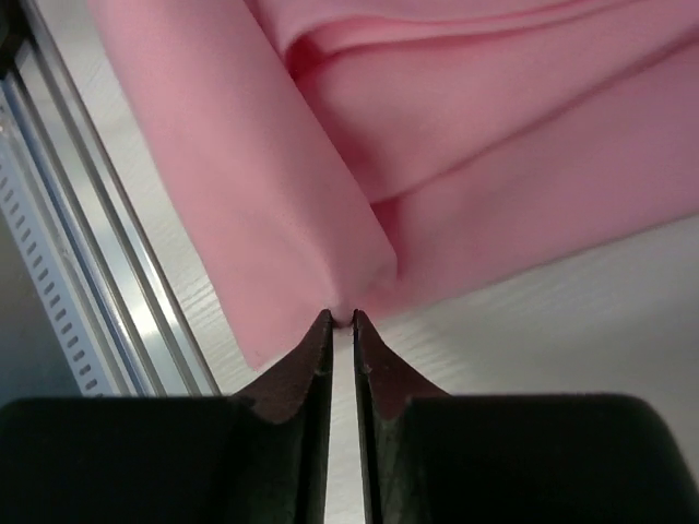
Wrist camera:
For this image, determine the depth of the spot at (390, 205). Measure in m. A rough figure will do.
The spot at (390, 205) sits about 0.17 m away.
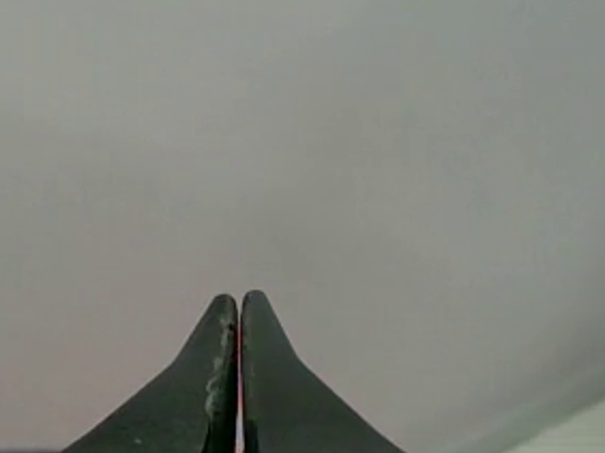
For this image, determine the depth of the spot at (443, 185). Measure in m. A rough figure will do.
The spot at (443, 185) sits about 0.64 m away.
